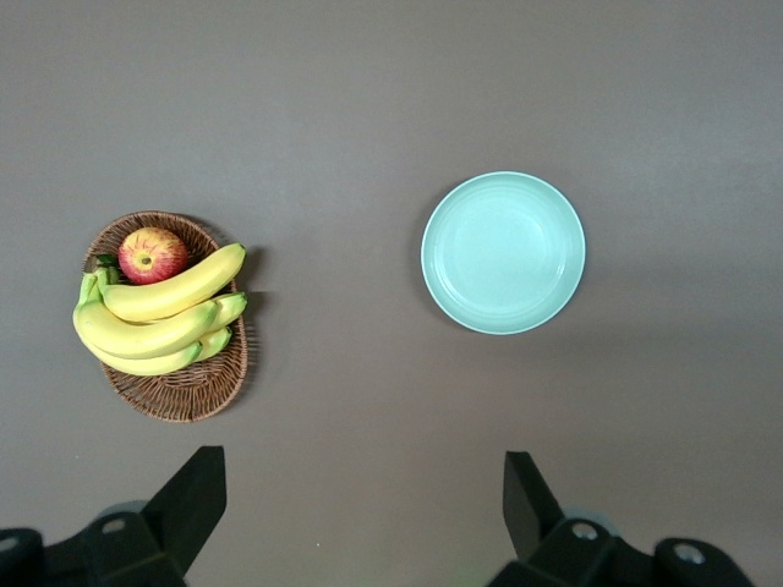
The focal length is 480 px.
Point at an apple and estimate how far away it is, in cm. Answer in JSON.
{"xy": [153, 253], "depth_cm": 55.4}
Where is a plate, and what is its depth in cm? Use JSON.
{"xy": [504, 237], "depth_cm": 59.4}
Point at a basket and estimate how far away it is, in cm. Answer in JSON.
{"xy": [191, 394], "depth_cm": 64.5}
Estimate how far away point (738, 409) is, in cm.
61.7
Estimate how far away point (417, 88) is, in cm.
57.6
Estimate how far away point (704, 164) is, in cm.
57.0
